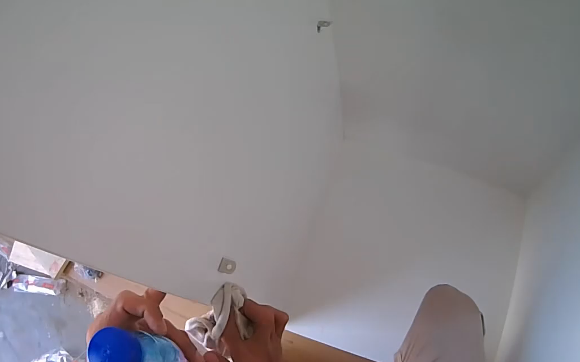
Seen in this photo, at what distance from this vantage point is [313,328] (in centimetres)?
64.8

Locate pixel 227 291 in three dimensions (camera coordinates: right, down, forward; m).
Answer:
(-0.063, 0.112, 0.341)

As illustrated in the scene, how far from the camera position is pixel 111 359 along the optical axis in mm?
202

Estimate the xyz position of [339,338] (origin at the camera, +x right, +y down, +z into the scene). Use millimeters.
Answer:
(106, 304, 637)

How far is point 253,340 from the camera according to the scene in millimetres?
350

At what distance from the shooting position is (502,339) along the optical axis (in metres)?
0.56

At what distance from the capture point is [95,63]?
1203mm

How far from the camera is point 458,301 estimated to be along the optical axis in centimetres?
43.3

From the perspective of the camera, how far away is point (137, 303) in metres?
0.25

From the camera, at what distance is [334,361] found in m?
0.66

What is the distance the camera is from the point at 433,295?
0.46 meters

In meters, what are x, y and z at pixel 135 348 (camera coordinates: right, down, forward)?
(-0.111, 0.119, 0.214)
